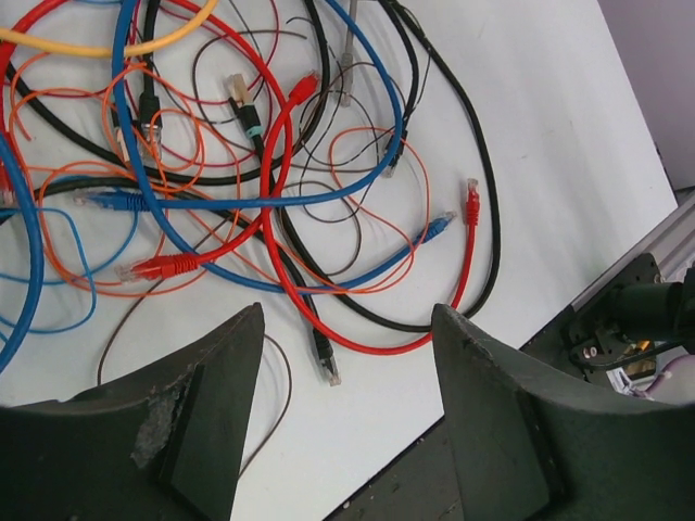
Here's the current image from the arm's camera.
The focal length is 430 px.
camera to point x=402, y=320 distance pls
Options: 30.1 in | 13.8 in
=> 13.8 in
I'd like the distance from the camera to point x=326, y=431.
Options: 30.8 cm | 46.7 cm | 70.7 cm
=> 30.8 cm
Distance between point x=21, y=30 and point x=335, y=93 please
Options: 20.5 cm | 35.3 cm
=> 20.5 cm
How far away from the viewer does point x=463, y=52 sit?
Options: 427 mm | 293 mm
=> 427 mm
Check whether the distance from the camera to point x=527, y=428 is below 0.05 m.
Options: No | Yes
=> No
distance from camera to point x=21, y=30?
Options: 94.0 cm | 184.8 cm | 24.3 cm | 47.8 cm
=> 24.3 cm
